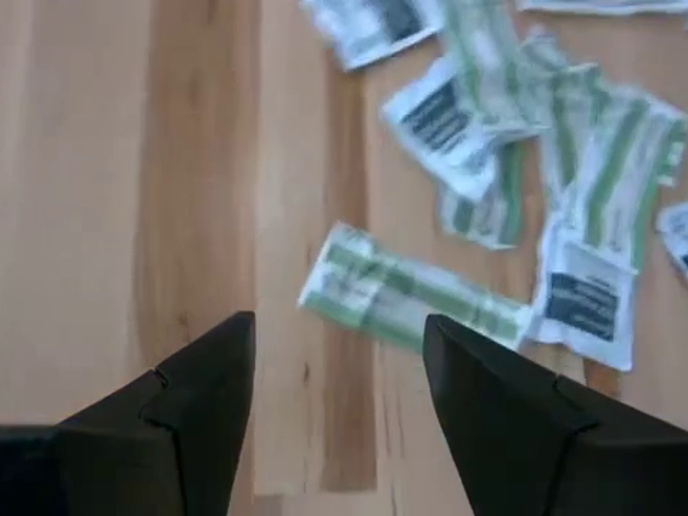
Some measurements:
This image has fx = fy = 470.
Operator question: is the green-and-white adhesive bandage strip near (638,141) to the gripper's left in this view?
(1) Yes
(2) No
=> 2
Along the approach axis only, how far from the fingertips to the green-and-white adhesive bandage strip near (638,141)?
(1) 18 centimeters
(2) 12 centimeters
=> 2
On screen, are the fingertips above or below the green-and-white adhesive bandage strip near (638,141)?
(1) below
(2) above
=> 1
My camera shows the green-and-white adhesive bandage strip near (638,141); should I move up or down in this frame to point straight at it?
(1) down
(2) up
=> 2
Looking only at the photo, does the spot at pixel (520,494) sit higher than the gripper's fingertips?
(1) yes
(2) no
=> 2
